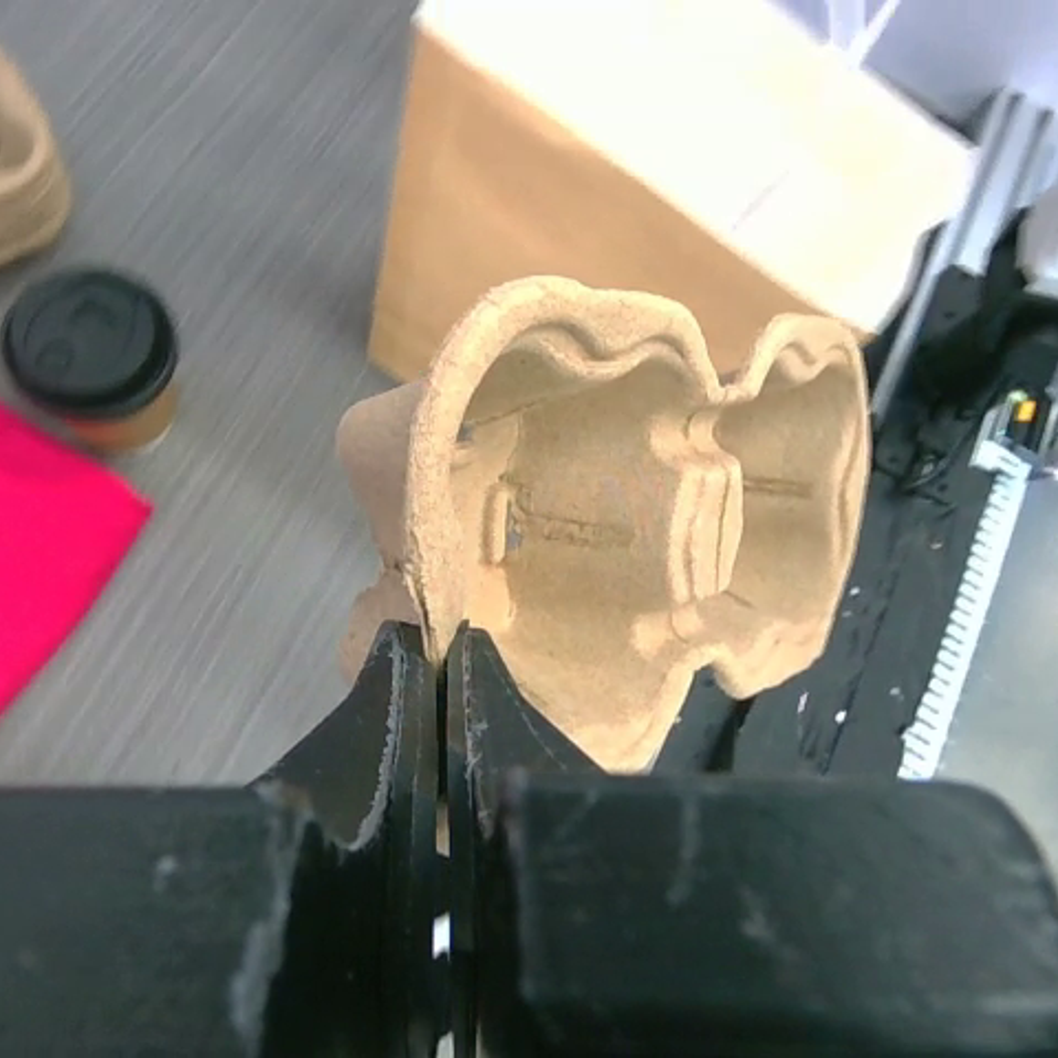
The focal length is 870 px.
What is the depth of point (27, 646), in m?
0.48
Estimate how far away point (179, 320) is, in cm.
56.3
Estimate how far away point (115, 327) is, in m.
0.44
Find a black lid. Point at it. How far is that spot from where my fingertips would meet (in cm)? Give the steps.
Where the fingertips would meet: pixel (436, 640), depth ~ 14.9 cm
Black lid: pixel (89, 336), depth ~ 44.1 cm
Ahead = object depth - fingertip depth = 44.1 - 14.9 = 29.2 cm
Right of the fingertips ~ -18.4 cm
Down from the fingertips ~ -11.9 cm
Distance = sqrt(ahead**2 + right**2 + down**2) = sqrt(29.2**2 + (-18.4)**2 + (-11.9)**2) = 36.5 cm
